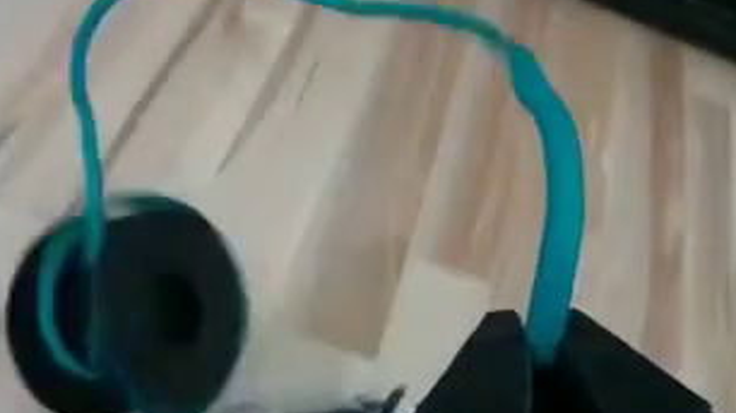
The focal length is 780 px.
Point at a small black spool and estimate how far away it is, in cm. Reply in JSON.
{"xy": [167, 289], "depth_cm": 24.3}
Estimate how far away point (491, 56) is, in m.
0.424
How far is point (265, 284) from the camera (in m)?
0.306
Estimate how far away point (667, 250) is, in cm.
38.4
